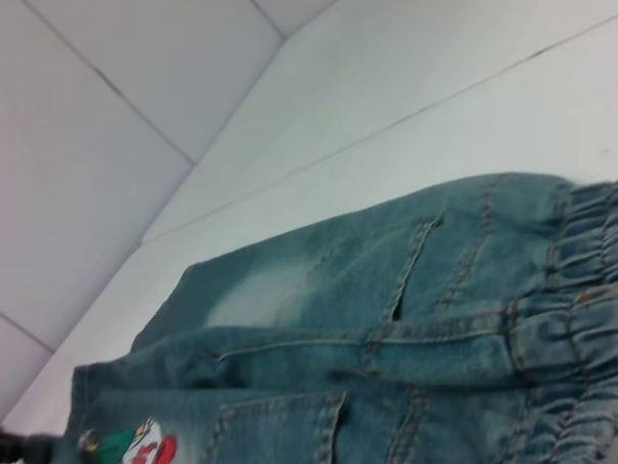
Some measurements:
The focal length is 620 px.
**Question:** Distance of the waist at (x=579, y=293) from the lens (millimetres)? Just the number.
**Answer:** 275

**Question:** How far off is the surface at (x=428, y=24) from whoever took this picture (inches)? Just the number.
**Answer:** 27.8

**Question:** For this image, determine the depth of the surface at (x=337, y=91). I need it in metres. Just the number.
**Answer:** 0.780

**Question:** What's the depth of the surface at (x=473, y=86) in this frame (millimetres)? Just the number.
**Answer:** 509

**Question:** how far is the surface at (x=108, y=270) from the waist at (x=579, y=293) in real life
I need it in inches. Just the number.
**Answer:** 31.9

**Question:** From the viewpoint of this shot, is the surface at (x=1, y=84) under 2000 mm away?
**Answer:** Yes

